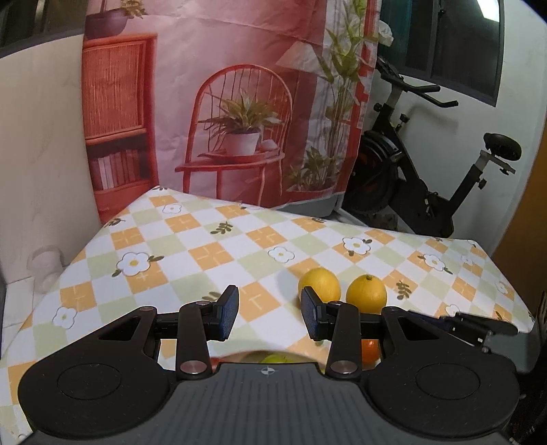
Operator: Quick check: how far is the spot at pixel [312, 172] from the spot at pixel [112, 412]?
1. 215 centimeters
2. 118 centimeters
Robot: 2
Operator: Which is at less depth: the spot at pixel [151, 199] or the spot at pixel [112, 412]?
1. the spot at pixel [112, 412]
2. the spot at pixel [151, 199]
Robot: 1
Operator: How far back from the lens is the spot at pixel [157, 412]?
1. 3 centimeters
2. 4 centimeters
3. 6 centimeters
Robot: 2
Operator: distance the spot at pixel [157, 412] and the spot at pixel [347, 110]
1. 126 centimeters
2. 294 centimeters
3. 82 centimeters
4. 192 centimeters
Robot: 1
